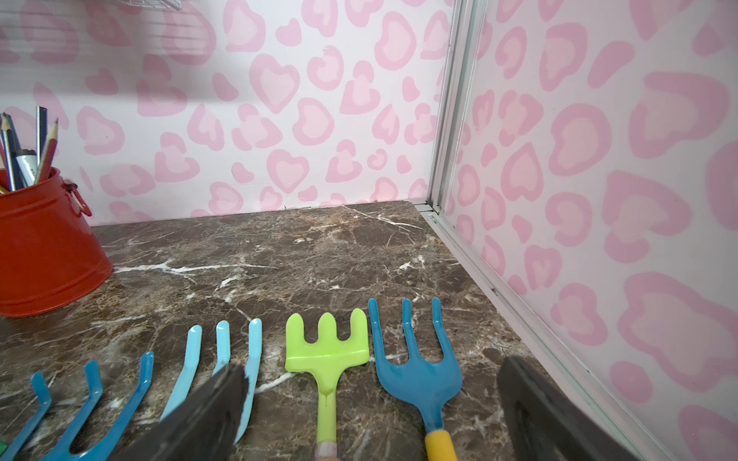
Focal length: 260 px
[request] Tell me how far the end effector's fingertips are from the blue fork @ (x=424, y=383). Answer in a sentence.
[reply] The separation between the fingertips and the blue fork @ (x=424, y=383) measures 136 millimeters.
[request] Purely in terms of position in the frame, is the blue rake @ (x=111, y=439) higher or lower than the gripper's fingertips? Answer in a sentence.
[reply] The blue rake @ (x=111, y=439) is lower in the frame.
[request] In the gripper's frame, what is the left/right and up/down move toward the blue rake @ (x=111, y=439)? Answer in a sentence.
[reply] In gripper coordinates, pointing the fingers straight at the blue rake @ (x=111, y=439) calls for a shift of 174 millimeters to the left and 104 millimeters down.
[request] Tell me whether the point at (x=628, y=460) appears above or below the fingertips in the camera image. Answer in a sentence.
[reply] The point at (x=628, y=460) appears below the fingertips in the camera image.
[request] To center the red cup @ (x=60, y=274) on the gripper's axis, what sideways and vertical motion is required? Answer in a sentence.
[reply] To line the gripper up with the red cup @ (x=60, y=274) in its own frame, it should move 322 millimeters to the left and 68 millimeters down.
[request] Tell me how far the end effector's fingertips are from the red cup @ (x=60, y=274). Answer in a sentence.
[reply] The separation between the fingertips and the red cup @ (x=60, y=274) measures 364 millimeters.
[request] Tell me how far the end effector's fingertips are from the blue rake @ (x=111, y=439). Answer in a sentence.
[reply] The separation between the fingertips and the blue rake @ (x=111, y=439) measures 206 millimeters.
